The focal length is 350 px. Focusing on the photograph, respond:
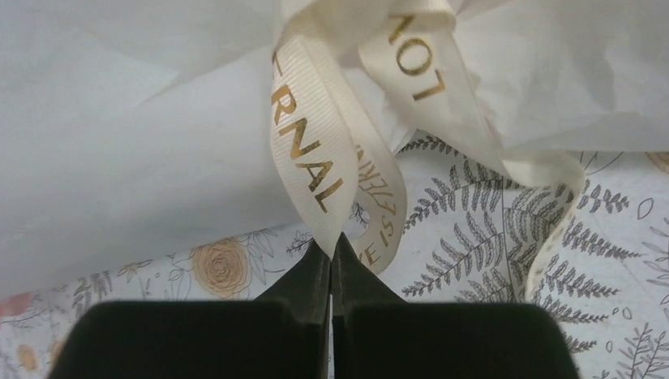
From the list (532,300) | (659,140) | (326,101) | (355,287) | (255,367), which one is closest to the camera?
(255,367)

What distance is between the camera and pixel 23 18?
0.121m

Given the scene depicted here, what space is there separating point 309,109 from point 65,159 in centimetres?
8.8

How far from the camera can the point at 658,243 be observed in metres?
0.142

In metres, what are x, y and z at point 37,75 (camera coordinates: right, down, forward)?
(-0.106, -0.041, 0.125)

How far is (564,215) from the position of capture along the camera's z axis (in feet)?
0.499

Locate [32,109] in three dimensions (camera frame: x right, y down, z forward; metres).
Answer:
(-0.109, -0.029, 0.126)

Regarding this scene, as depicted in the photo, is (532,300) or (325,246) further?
(532,300)

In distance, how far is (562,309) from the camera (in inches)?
6.09

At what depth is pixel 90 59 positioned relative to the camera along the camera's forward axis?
5.00 inches

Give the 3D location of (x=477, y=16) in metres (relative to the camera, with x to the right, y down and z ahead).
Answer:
(0.058, -0.070, 0.141)

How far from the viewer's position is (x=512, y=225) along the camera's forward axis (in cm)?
15.9

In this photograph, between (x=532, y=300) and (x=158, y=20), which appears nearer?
(x=158, y=20)

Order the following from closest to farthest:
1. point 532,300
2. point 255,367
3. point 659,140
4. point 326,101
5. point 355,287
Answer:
point 255,367, point 355,287, point 326,101, point 659,140, point 532,300

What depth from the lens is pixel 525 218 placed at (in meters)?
0.157

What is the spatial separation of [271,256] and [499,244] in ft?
0.392

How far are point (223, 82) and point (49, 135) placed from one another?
0.066m

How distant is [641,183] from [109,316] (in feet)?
0.612

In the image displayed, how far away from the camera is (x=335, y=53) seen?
12.3 cm

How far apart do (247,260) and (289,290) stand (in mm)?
128

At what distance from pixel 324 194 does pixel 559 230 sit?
11.2 cm

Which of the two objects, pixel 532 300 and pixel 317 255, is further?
pixel 532 300

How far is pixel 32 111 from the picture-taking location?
0.415ft
